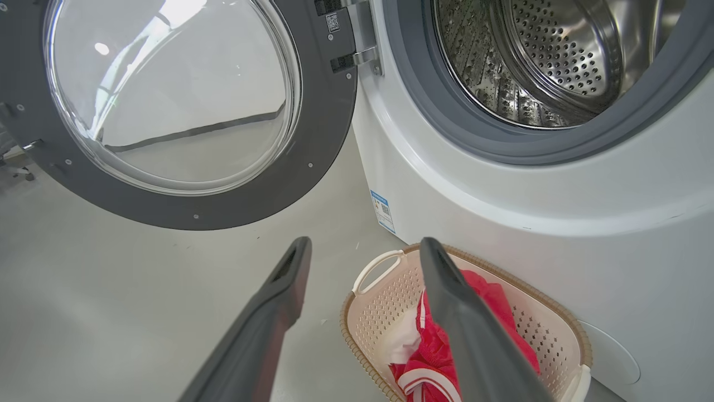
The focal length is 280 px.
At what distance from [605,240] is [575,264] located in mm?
52

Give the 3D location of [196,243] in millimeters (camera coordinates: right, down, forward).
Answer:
(-504, 145, 858)

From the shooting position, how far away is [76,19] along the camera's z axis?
29.0 centimetres

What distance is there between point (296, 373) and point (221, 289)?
31.8cm

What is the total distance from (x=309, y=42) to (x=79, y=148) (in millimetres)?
334

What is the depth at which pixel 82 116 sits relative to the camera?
33.5cm

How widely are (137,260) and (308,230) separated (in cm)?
56.8

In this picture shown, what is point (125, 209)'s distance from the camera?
15.49 inches

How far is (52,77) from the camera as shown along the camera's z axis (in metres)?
0.302

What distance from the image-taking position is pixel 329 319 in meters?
0.544

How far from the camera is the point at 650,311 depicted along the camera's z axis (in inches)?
9.78

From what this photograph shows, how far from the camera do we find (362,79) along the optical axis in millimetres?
451

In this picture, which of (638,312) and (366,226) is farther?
(366,226)

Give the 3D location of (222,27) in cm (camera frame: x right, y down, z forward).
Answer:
(-16.8, -21.6, 34.1)

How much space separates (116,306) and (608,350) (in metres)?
1.019

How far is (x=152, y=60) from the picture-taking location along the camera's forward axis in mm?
337

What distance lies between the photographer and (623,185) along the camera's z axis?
9.14 inches

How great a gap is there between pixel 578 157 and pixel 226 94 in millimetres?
428

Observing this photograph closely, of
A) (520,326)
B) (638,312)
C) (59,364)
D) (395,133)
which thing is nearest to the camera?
(638,312)

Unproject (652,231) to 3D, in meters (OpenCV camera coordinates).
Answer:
(0.248, 0.028, 0.215)

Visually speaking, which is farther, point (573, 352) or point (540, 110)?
point (540, 110)

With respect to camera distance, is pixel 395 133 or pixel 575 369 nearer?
pixel 575 369

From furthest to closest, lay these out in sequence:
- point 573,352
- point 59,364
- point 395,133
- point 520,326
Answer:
point 59,364 > point 395,133 > point 520,326 > point 573,352
